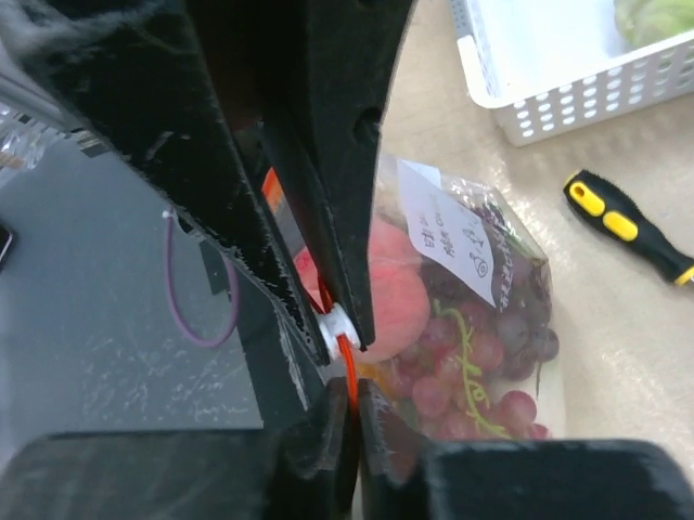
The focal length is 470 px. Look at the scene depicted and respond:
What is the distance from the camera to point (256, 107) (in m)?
0.12

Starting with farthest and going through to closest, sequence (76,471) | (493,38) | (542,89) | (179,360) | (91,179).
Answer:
(91,179), (179,360), (493,38), (542,89), (76,471)

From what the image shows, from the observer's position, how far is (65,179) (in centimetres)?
67.3

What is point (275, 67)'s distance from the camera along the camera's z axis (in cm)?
10.0

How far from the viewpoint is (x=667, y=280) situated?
0.30m

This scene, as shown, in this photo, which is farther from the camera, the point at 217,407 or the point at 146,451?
the point at 217,407

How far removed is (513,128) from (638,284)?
14.2cm

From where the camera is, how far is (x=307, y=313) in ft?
0.42

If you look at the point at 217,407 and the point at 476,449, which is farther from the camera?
the point at 217,407

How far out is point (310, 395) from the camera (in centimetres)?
40.9

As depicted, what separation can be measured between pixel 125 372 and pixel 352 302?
1.566ft

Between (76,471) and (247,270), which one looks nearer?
(76,471)

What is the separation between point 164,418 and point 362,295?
427 millimetres

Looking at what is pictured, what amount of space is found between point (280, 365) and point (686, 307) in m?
0.32

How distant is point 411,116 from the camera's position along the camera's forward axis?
44.0 cm

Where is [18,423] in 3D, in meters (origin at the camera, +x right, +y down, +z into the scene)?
(-0.411, 0.205, 0.592)

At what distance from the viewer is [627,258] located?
326mm

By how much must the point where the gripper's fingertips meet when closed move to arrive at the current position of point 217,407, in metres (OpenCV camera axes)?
(-0.126, 0.105, 0.309)

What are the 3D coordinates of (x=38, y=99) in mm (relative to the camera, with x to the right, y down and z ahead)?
(-434, -227, 670)

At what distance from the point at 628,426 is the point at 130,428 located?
1.526ft

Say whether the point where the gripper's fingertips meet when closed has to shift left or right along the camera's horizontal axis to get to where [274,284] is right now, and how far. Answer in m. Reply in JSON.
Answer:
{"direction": "left", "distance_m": 0.019}

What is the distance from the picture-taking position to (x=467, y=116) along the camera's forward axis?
41.2cm

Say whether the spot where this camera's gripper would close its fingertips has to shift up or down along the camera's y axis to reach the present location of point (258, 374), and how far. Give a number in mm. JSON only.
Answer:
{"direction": "down", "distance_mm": 69}

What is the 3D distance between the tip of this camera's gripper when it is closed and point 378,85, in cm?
9.0

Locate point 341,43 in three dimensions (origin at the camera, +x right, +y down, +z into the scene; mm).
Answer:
(-1, -36, 79)

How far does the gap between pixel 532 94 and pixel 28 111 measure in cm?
68.8

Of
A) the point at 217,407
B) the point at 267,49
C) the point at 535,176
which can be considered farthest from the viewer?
the point at 217,407
